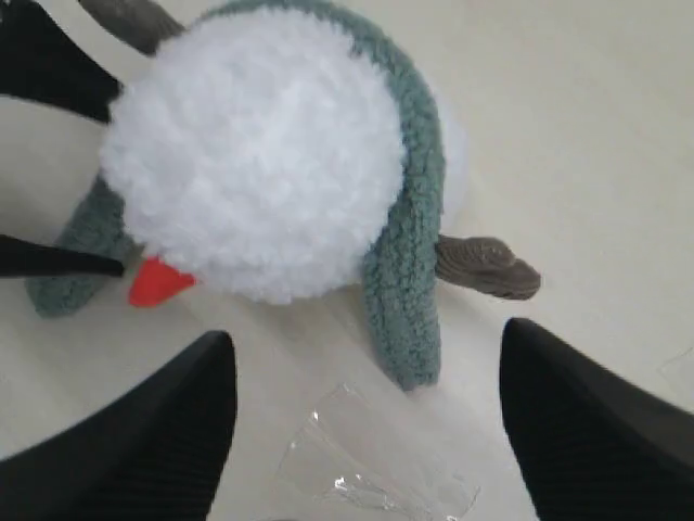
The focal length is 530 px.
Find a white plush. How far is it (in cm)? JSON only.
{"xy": [254, 151], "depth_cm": 15.9}
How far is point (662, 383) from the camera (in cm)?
30.3
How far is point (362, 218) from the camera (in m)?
0.181
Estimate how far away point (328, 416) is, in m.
0.304
